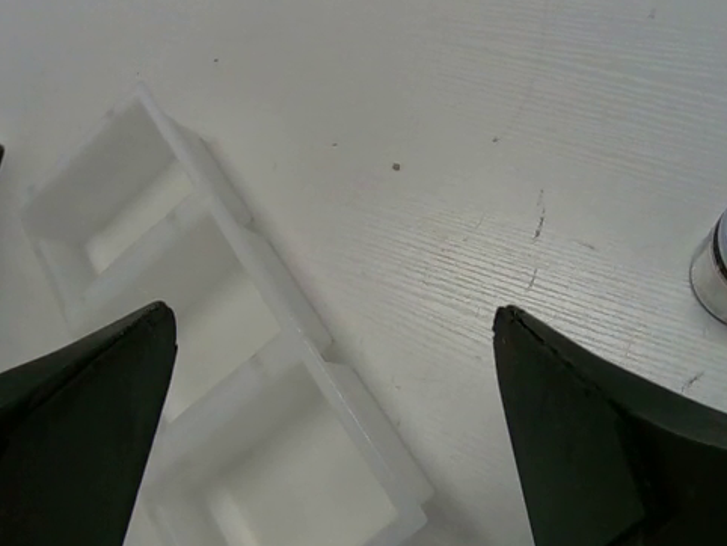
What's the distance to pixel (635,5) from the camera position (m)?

0.394 m

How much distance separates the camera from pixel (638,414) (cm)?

8.0 cm

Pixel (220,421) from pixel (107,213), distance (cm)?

24.7 cm

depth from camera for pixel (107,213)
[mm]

508 mm

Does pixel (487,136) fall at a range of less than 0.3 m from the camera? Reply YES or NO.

NO

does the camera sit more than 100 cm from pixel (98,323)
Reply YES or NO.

NO

